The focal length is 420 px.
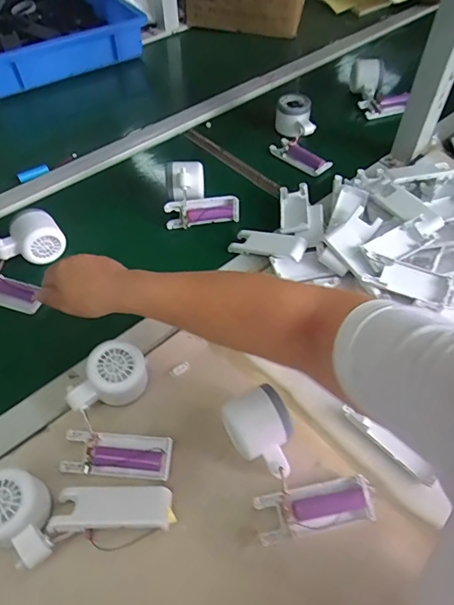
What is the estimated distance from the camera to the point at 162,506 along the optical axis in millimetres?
385

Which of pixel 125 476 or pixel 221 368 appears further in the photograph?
pixel 221 368

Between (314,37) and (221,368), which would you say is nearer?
(221,368)

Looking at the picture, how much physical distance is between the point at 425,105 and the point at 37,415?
2.304 feet

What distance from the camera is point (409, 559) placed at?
1.215ft

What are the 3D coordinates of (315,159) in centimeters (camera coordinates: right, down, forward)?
(14.3, -23.2, 68.7)

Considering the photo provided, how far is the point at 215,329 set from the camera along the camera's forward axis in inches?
14.47

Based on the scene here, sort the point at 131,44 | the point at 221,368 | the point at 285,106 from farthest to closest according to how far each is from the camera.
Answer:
the point at 131,44 → the point at 285,106 → the point at 221,368

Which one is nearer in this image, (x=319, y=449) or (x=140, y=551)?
(x=140, y=551)

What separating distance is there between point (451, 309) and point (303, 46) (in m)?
0.869

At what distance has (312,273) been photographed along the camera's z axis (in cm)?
54.9

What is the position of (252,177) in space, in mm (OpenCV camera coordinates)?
(42, -204, 692)

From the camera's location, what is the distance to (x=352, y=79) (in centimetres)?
81.3

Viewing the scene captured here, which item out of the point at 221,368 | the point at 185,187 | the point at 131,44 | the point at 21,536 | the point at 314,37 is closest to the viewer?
the point at 21,536

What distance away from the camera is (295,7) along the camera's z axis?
38.68 inches

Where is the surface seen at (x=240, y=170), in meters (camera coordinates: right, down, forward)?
(0.022, -0.218, 0.701)

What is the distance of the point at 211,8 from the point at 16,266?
2.583ft

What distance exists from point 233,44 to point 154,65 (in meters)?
0.214

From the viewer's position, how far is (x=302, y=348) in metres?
0.335

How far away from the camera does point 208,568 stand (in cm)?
36.7

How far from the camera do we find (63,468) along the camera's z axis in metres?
0.410

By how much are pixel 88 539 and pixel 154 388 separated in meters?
0.154

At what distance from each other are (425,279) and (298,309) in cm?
27.2
